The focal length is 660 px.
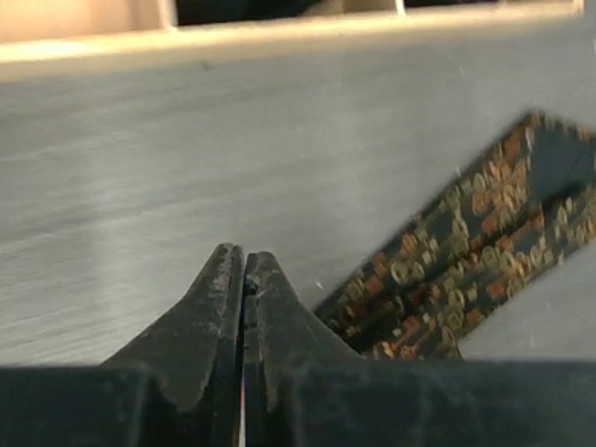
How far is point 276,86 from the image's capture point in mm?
322

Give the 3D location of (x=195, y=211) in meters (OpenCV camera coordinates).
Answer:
(-0.048, -0.006, 0.307)

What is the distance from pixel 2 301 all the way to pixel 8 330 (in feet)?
0.04

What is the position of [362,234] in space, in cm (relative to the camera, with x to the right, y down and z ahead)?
(3.2, 0.5, 34.5)

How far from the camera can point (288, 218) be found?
1.074 ft

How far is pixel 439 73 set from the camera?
363mm

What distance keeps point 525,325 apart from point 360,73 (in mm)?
176

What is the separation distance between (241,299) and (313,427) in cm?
7.7

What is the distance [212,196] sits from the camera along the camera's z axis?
310 millimetres

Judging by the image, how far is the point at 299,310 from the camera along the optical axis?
10.5 cm

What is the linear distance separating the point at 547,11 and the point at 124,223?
231 millimetres

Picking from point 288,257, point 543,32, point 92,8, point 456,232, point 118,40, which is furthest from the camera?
point 543,32

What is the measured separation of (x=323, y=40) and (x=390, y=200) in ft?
0.32

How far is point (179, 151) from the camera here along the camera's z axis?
0.30m

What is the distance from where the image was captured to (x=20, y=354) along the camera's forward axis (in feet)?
0.91

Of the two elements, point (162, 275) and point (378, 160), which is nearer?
point (162, 275)

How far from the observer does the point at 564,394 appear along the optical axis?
0.04m

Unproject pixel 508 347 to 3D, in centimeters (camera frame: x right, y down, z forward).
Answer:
(11.9, 7.0, 38.9)

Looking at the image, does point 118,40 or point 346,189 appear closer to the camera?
point 118,40

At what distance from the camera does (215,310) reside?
10.4cm

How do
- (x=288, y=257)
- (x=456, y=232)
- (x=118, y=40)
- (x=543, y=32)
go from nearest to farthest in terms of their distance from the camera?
(x=118, y=40) < (x=288, y=257) < (x=456, y=232) < (x=543, y=32)

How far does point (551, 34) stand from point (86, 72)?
0.27m

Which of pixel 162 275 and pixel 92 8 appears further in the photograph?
pixel 162 275
